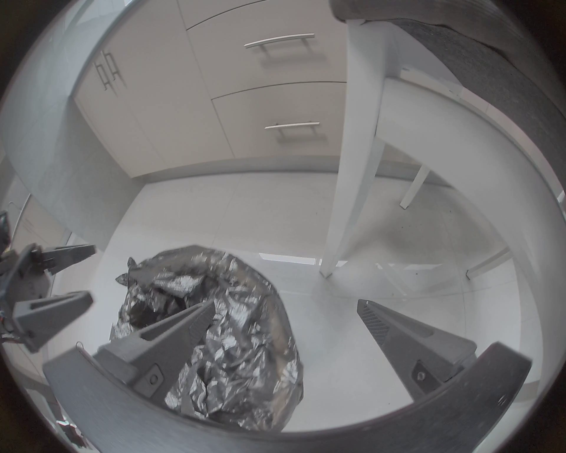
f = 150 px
**Question:** Of pixel <388, 110> and pixel <196, 179>, which lies nearer to the camera?
**Answer:** pixel <388, 110>

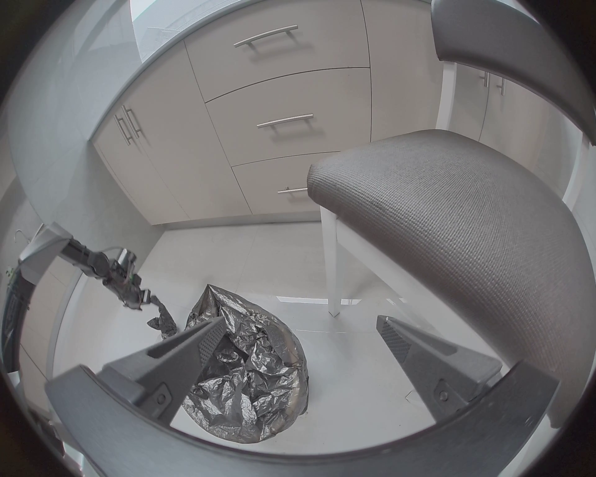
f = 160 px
**Question:** Of pixel <192, 256> and pixel <373, 313>, which lies nearer to the camera?
**Answer:** pixel <373, 313>

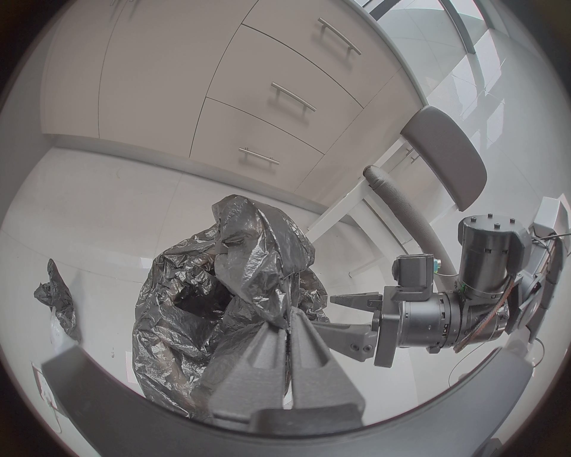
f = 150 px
**Question:** Of pixel <335, 175> and pixel <393, 224>, which lies nearer to the camera?
**Answer:** pixel <393, 224>

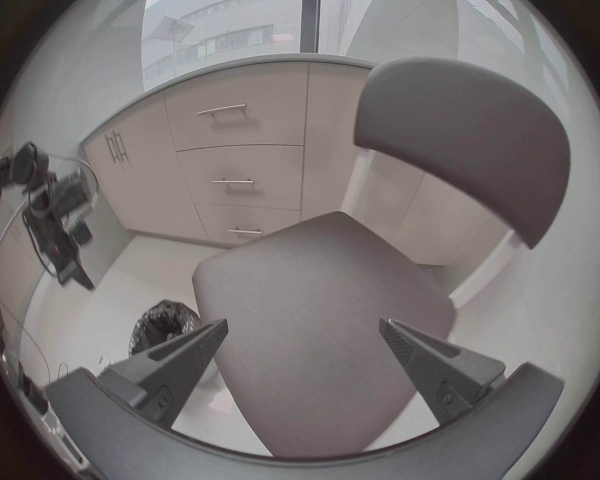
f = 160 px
**Question:** Of pixel <270, 359> and pixel <310, 228>, which lies nearer to the camera?
**Answer:** pixel <270, 359>

